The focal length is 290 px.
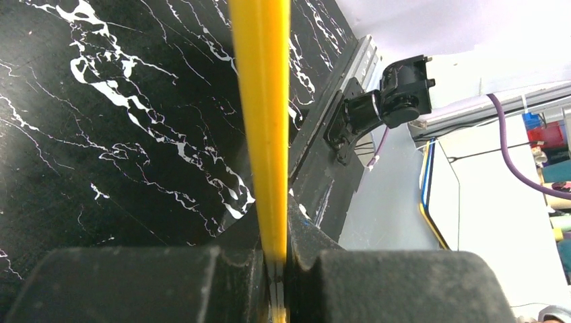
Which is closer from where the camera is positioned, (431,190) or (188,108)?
(188,108)

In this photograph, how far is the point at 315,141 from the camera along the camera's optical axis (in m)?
0.447

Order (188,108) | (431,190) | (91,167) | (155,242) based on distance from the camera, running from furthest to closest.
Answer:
(431,190)
(188,108)
(155,242)
(91,167)

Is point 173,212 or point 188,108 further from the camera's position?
point 188,108

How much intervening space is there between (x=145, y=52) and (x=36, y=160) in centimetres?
13.4

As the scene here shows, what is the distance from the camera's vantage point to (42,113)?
0.665 ft

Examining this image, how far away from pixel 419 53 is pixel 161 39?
0.617 meters

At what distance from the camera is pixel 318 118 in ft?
1.534

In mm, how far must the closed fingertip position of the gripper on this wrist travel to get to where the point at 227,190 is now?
165

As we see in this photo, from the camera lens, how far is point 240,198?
315mm

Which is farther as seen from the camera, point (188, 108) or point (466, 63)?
point (466, 63)

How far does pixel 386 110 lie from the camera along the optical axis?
1.485 ft

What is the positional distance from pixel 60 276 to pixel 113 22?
0.950ft

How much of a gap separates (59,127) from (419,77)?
432 mm

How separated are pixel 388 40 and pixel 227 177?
587 millimetres

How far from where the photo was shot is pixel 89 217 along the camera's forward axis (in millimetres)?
210

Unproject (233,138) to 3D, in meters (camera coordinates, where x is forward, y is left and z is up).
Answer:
(0.328, 0.052, 0.029)

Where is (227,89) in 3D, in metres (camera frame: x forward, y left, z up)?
(0.337, 0.060, 0.086)

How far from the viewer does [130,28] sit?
264 millimetres

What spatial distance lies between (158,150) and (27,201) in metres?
0.098

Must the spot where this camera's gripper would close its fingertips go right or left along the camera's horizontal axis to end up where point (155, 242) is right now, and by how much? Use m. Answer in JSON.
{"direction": "left", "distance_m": 0.101}

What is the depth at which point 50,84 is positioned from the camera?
0.210 metres

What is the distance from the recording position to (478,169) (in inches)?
94.85

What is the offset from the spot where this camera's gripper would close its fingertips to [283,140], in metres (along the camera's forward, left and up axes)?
(-0.099, -0.003, 0.022)

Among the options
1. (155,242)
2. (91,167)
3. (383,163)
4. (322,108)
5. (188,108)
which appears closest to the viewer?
(91,167)

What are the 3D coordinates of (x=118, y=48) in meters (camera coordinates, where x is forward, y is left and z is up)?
(0.252, 0.142, 0.102)

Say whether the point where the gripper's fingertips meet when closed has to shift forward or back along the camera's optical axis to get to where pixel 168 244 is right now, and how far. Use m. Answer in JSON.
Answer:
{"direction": "forward", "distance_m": 0.098}
